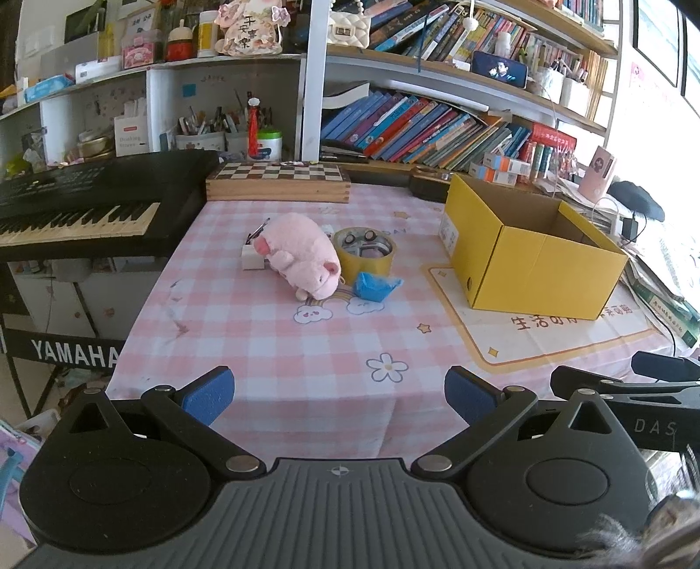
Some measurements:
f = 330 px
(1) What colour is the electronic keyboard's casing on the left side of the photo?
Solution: Black
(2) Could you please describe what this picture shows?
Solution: The picture shows a gripper in front of a table with a checked tablecloth, on which rest a plush toy, a roll of tape, a chessboard box and an open cardboard box, with a keyboard to the left and shelves of books behind.
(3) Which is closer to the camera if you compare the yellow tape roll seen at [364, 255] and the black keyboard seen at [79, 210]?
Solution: The yellow tape roll.
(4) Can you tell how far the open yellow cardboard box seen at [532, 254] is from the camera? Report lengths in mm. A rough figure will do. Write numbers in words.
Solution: Three hundred thirty-five millimetres.
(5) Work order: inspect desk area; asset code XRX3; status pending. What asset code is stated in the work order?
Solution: XRX3
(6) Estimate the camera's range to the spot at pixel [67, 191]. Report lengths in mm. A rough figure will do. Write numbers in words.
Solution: Five hundred thirty-four millimetres.
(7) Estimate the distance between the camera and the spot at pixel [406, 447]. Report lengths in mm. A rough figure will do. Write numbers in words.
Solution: Three hundred twenty-nine millimetres.
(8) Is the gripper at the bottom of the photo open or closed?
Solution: Open
